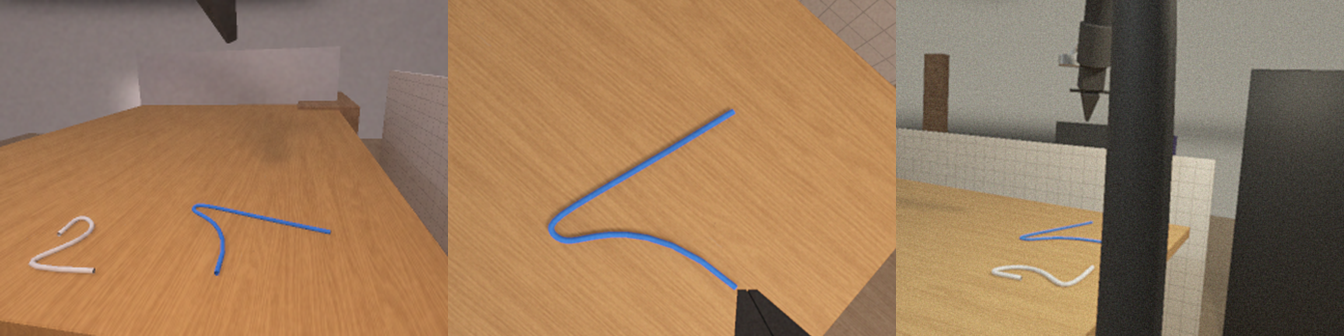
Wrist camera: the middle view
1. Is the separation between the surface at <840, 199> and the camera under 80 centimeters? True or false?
True.
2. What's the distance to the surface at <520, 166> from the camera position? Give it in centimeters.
About 36.5 centimeters from the camera.
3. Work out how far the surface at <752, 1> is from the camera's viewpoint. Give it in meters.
Looks like 0.395 meters.
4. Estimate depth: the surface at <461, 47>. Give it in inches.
That's 14.5 inches.
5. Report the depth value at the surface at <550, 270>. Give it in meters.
Looks like 0.361 meters.
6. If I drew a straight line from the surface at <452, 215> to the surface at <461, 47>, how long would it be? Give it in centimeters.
roughly 17.2 centimeters
